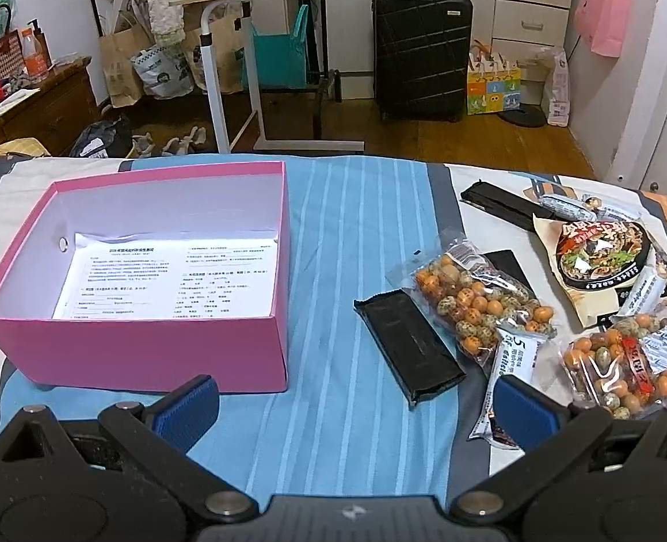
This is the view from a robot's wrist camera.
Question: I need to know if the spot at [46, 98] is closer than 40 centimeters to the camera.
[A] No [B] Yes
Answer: A

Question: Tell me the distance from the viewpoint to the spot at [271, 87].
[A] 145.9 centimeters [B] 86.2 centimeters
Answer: A

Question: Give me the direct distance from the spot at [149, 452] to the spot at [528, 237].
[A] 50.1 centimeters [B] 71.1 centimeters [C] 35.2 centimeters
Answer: A

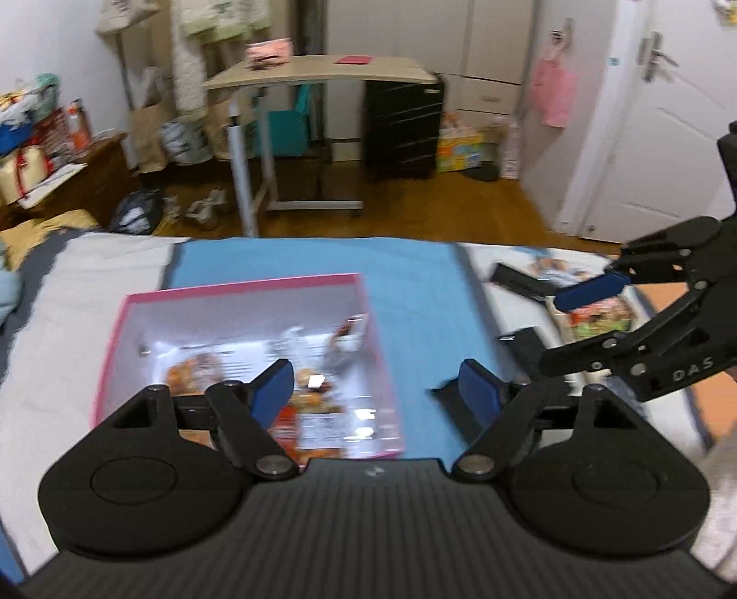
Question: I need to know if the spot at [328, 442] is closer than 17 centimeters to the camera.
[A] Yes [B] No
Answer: B

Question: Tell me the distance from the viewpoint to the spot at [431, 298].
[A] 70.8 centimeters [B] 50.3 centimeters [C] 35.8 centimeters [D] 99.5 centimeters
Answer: B

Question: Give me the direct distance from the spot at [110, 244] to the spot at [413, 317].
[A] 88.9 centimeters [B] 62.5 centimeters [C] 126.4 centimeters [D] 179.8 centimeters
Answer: B

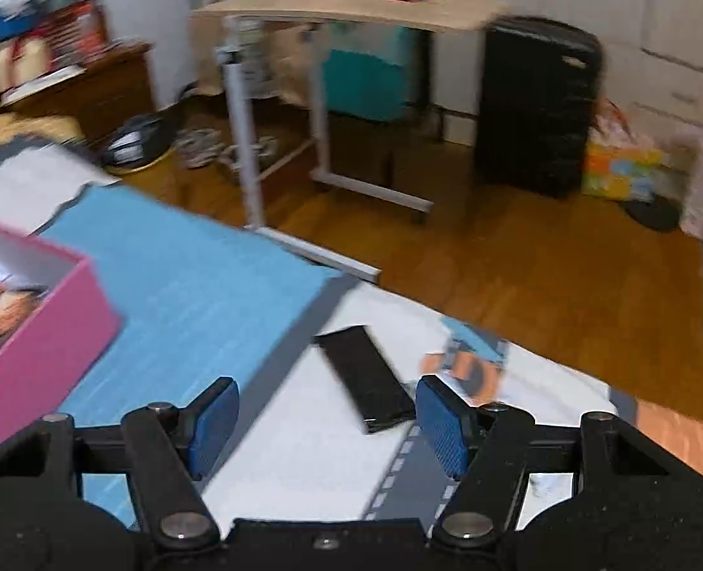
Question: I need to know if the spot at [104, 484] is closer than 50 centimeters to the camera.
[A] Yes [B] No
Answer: A

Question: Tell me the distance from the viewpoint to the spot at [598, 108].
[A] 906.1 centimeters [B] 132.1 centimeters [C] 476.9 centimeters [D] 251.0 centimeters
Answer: B

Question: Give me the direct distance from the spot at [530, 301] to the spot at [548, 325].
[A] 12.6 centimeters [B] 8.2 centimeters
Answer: B

